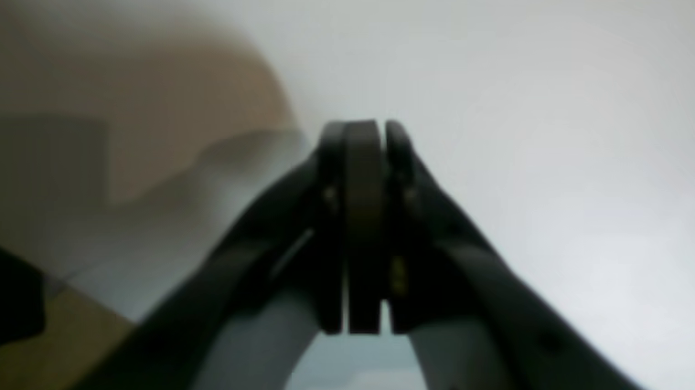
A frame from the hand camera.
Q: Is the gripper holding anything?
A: No, the gripper doesn't appear to be holding anything.
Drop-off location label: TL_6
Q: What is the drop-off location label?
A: The drop-off location label is TL_6.
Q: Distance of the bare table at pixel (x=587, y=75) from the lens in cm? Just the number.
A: 14.5
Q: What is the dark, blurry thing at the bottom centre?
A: The gripper
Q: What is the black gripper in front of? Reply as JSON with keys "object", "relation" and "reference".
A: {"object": "black gripper", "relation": "in front of", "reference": "pale surface"}
